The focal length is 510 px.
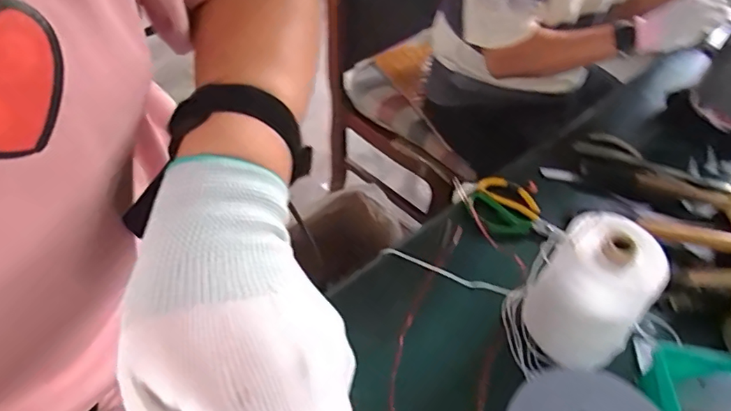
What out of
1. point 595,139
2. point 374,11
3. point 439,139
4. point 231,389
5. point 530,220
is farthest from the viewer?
point 374,11

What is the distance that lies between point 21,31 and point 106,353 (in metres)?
0.187

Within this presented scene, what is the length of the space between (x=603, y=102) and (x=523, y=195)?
35.7cm

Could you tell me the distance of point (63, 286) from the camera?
244 mm

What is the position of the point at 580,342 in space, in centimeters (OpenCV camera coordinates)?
(22.9, 14.4, 54.1)

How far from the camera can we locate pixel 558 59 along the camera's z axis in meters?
0.920

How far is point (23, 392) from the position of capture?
260 millimetres

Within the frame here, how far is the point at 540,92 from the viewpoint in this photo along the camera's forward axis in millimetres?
1104

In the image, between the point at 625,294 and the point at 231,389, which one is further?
the point at 625,294

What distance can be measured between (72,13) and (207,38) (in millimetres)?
109

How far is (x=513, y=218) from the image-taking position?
2.430 ft

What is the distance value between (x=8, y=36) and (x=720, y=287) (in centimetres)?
76.8

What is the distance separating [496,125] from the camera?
43.11 inches

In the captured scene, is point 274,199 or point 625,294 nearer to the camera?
point 274,199

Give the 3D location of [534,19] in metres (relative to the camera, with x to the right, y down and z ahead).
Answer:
(0.307, -0.339, 0.884)

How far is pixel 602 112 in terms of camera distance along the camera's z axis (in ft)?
3.133

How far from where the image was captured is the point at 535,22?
0.897 m

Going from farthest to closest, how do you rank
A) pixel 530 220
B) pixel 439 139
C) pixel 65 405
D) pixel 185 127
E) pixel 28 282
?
pixel 439 139, pixel 530 220, pixel 65 405, pixel 185 127, pixel 28 282

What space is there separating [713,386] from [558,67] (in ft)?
1.959

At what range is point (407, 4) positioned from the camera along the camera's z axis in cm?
150.9

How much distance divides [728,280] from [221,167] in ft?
2.268

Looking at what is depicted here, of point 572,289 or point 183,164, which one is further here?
point 572,289

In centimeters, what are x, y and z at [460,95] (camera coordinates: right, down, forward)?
(21.7, -25.2, 112.5)
